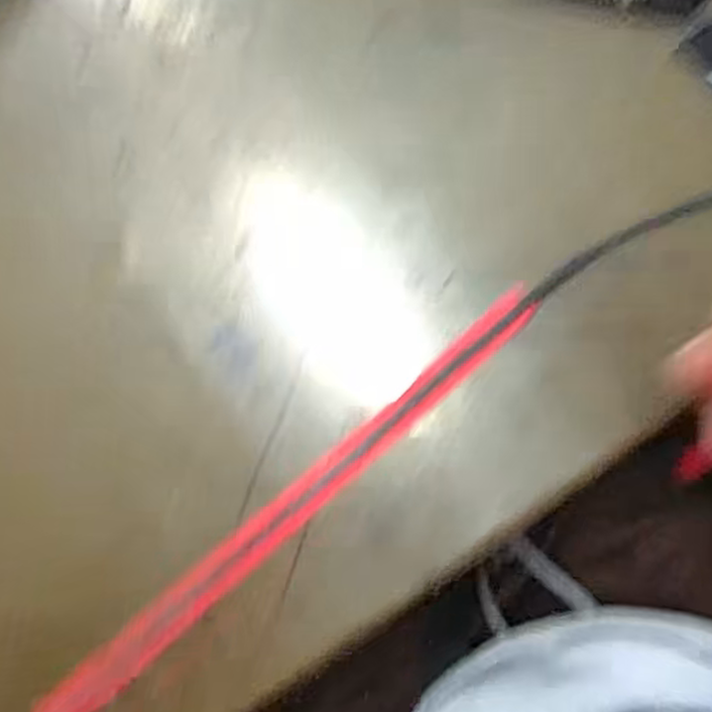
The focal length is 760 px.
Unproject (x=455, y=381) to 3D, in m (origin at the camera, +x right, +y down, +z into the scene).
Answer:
(0.042, 0.011, 0.310)

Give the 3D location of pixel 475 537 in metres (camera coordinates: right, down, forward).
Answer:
(0.052, 0.077, 0.315)

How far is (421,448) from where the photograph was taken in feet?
1.02

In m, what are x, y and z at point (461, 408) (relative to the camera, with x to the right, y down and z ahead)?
(0.045, 0.022, 0.311)

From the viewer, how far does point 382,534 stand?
0.32m

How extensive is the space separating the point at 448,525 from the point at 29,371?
290mm

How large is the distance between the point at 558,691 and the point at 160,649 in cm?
19.1

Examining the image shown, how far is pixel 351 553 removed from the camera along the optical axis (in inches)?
12.60

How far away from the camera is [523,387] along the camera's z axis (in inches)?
12.23

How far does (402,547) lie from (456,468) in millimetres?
41

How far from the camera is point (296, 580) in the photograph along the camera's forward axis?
1.057 feet

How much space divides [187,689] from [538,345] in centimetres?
20.5

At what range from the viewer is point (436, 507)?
31.4cm

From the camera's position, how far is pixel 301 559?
0.32 metres

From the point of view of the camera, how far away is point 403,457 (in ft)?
1.03

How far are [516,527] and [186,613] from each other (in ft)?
0.47

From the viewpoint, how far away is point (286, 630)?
0.32 metres

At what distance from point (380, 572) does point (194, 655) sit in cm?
8.5
